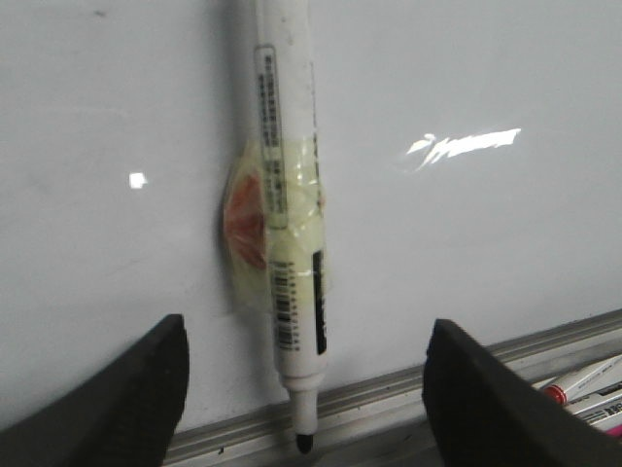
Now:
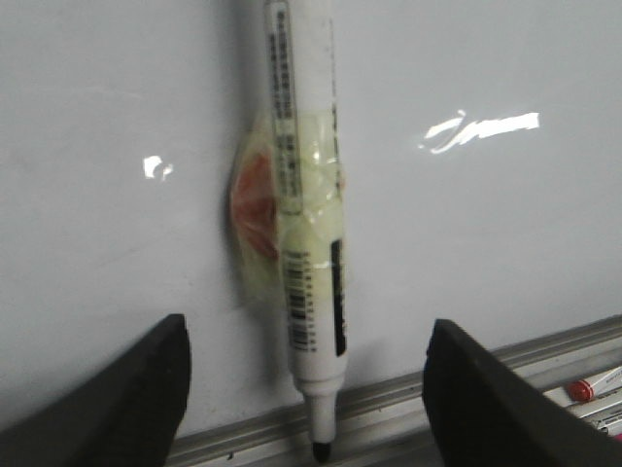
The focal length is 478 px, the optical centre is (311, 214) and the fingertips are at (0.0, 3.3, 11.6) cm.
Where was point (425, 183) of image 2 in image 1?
[400, 198]
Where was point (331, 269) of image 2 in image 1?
[313, 276]
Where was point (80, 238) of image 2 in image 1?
[87, 251]
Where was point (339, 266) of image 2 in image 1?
[320, 274]
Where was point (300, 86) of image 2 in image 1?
[286, 118]
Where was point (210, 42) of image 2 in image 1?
[206, 79]
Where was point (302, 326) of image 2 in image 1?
[287, 328]
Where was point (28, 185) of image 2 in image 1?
[43, 203]
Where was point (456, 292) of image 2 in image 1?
[430, 298]
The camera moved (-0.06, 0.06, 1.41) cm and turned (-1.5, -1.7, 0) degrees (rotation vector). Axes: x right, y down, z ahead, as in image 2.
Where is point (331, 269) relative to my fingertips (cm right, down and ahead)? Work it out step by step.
Match in image 1: (313, 276)
Lens distortion: small
Corrected for the turn = (313, 276) rotated by (1.5, 1.7, 0) degrees = (327, 263)
Parallax in y = 263 − 269 = -6 px, too small to triangulate
Depth by eye ≈ 11.2 cm
Right of the camera = (x − centre x) × depth / focal length = (331 − 311) × 11.2 / 478 = 0.5 cm
Down from the camera = (y − centre y) × depth / focal length = (269 − 214) × 11.2 / 478 = 1.3 cm
Offset = (right, down, depth) − fingertips = (0.5, 1.3, 11.2) − (0.0, 3.3, 11.6) = (0.5, -2.0, -0.4) cm
Between the fingers? no
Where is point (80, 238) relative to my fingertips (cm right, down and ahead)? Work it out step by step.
Match in image 1: (87, 251)
Lens distortion: small
Corrected for the turn = (87, 251) rotated by (1.5, 1.7, 0) degrees = (104, 238)
Parallax in x = 104 − 80 = 24 px
Pixels from centre = 104 − 311 = -207 px
Depth = (focal length × move right − pixels from centre × move ahead) / parallax = (478 × (-0.06) − (-207) × 1.41) / 24 = (-28.68 − (-291.87)) / 24 = 263.19 / 24 = 11.0 cm
Right of the camera = (x − centre x) × depth / focal length = (80 − 311) × 11.0 / 478 = -5.3 cm
Down from the camera = (y − centre y) × depth / focal length = (238 − 214) × 11.0 / 478 = 0.6 cm
Offset = (right, down, depth) − fingertips = (-5.3, 0.6, 11.0) − (0.0, 3.3, 11.6) = (-5.3, -2.7, -0.6) cm
Between the fingers? no
